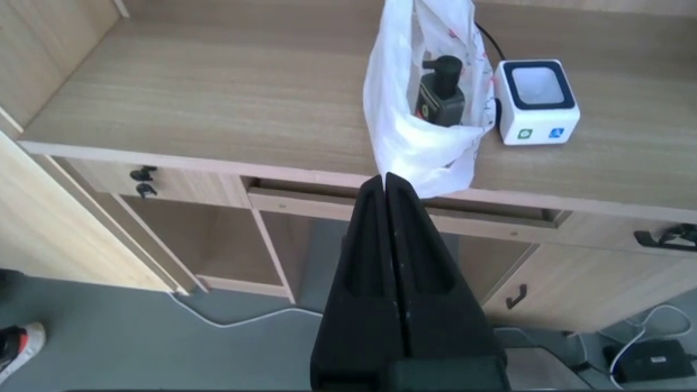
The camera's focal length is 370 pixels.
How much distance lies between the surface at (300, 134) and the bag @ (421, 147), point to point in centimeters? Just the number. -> 19.1
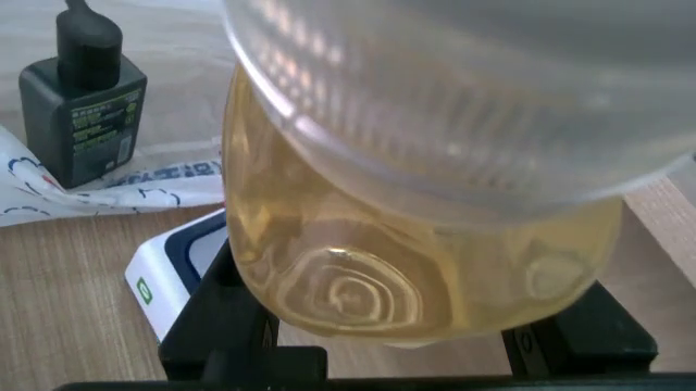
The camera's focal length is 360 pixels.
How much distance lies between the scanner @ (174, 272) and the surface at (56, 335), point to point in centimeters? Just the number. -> 8.4
